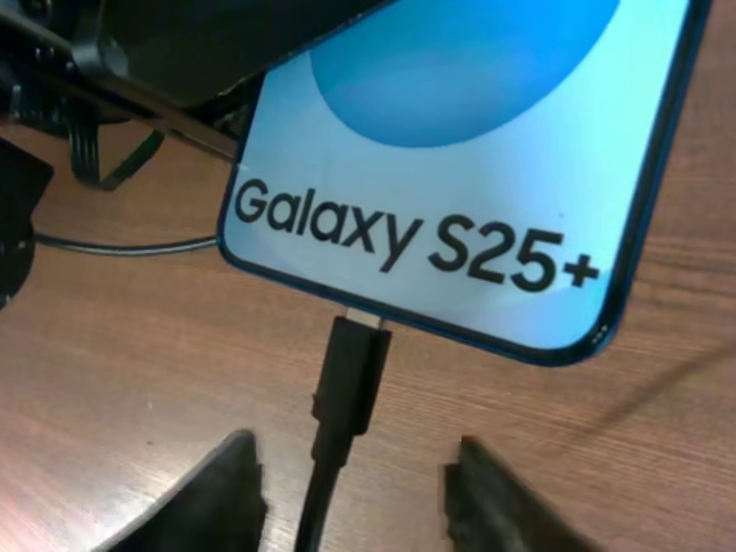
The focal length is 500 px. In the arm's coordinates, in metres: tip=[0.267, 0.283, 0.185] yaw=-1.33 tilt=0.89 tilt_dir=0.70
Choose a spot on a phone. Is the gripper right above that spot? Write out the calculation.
Phone: at (446, 177)
Where the gripper would land: (358, 457)
Gap right in the picture ≈ 0.027 m
Gap up in the picture ≈ 0.041 m
Picture right, in the arm's axes = (cos(yaw), sin(yaw)) = (cos(-1.33), sin(-1.33)) = (0.238, -0.971)
Picture up, in the arm's axes = (-sin(yaw), cos(yaw)) = (0.971, 0.238)
Move = gap right × picture right + gap up × picture up = 0.027 × (0.238, -0.971) + 0.041 × (0.971, 0.238) = (0.046, -0.016) m
Goal = tip + move = (0.267, 0.283) + (0.046, -0.016) = (0.313, 0.267) m
Distance to move = √(0.046² + (-0.016)²) = 0.049 m
Lined up (within 0.02 m)? 0.049 ≥ 0.02, so no
